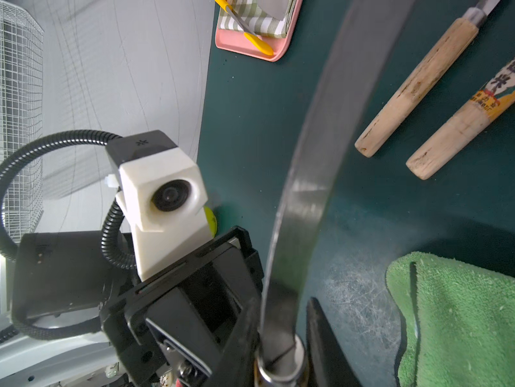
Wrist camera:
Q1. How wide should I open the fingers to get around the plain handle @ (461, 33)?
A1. Approx. 0.8 inches

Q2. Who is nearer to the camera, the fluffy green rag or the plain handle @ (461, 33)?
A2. The fluffy green rag

